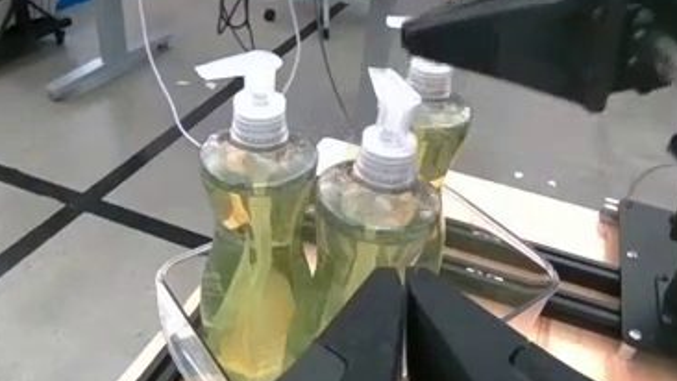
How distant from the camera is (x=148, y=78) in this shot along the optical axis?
2.642 metres

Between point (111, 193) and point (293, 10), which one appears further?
point (293, 10)

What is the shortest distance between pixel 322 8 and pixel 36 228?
2.053 metres

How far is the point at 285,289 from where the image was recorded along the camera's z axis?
347mm

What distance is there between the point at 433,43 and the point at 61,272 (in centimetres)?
165.2

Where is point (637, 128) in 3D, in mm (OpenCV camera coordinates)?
(1376, -286, 2721)

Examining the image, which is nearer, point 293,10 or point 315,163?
point 315,163

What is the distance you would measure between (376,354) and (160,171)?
2.111m

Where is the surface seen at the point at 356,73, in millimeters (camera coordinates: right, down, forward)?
(84, -558, 2852)

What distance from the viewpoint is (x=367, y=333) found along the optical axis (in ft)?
0.253

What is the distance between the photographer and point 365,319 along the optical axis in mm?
81

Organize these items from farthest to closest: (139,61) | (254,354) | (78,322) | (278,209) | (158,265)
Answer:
(139,61), (158,265), (78,322), (254,354), (278,209)

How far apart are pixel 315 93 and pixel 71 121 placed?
99.8cm

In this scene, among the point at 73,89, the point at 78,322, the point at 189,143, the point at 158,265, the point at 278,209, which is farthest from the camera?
the point at 73,89

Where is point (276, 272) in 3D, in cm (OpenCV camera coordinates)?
(-3.5, 4.7, 34.0)

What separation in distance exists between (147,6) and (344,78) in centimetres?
127.7

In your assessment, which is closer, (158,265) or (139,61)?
(158,265)

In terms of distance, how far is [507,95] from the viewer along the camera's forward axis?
2.895 meters

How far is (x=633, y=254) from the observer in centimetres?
55.0

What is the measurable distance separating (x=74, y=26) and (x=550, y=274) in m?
3.093

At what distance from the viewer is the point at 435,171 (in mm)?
383

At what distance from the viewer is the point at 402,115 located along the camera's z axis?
271 mm

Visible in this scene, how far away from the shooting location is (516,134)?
8.456 feet
